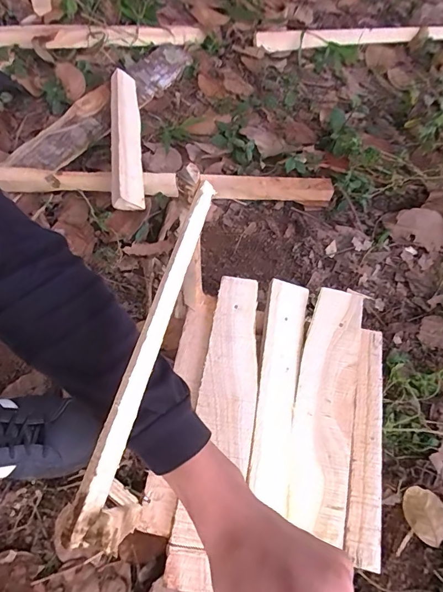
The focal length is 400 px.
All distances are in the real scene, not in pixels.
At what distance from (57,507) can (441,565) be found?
460 millimetres

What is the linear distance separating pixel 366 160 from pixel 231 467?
61.2 cm

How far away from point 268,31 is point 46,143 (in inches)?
22.79

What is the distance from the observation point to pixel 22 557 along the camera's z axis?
46.0 centimetres

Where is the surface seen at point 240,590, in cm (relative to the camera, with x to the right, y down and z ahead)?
(1.1, 17.2, 23.3)

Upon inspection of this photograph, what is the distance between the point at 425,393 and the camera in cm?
56.3

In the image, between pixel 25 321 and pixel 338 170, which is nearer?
pixel 25 321

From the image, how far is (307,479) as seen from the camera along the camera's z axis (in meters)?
0.436

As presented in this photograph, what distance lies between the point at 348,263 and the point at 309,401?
289 mm

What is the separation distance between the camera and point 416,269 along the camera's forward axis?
0.667 meters

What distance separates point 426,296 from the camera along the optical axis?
64.1 cm

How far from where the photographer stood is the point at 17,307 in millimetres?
291

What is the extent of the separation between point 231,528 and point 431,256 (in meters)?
0.587

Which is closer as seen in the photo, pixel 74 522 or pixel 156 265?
pixel 74 522

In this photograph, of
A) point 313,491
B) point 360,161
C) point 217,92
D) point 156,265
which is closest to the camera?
point 313,491

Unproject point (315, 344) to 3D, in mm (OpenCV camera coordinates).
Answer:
(120, 63, 512)

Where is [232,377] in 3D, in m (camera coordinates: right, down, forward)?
(0.013, 0.097, 0.479)

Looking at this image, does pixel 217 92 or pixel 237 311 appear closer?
pixel 237 311

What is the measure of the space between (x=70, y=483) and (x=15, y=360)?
0.629ft

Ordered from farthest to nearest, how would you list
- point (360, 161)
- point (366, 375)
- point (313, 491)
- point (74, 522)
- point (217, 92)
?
point (217, 92) → point (360, 161) → point (366, 375) → point (313, 491) → point (74, 522)

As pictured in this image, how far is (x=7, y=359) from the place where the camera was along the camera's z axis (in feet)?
1.886

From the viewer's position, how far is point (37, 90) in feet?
2.625

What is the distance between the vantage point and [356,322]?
51.9 cm
